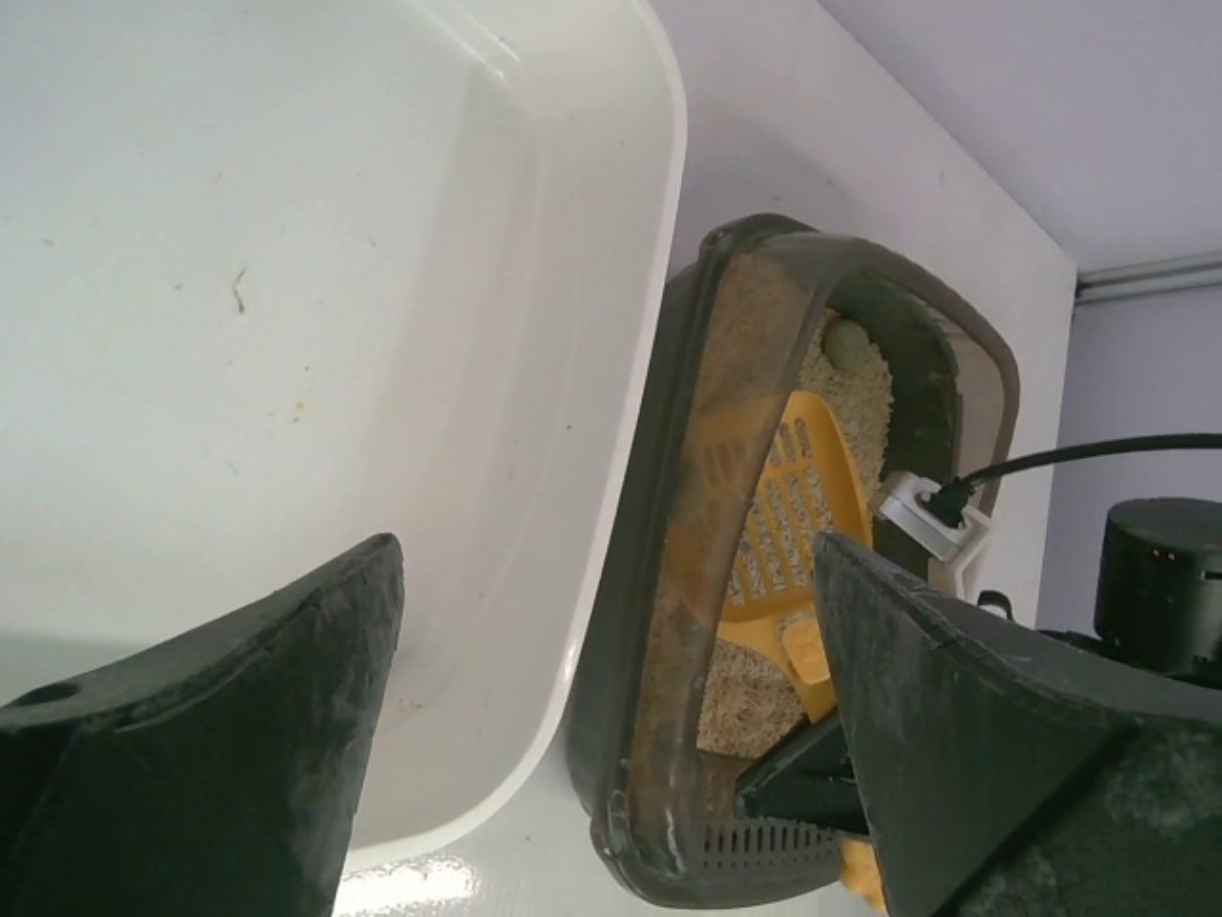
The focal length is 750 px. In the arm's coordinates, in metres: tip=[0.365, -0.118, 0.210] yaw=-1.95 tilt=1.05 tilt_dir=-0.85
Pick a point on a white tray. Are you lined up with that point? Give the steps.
White tray: at (333, 253)
Spot straight below the gripper: (312, 512)
Gap right in the image ≈ 0.007 m
Gap up in the image ≈ 0.106 m
Image right, in the arm's axes = (cos(yaw), sin(yaw)) = (cos(-1.95), sin(-1.95)) = (-0.370, -0.929)
Image up, in the arm's axes = (-sin(yaw), cos(yaw)) = (0.929, -0.370)
Move = gap right × image right + gap up × image up = 0.007 × (-0.370, -0.929) + 0.106 × (0.929, -0.370) = (0.096, -0.046) m
Target = tip + move = (0.365, -0.118) + (0.096, -0.046) = (0.461, -0.164) m
Length of the move = √(0.096² + (-0.046)²) = 0.106 m
Lined up (within 0.02 m)? 0.106 ≥ 0.02, so no
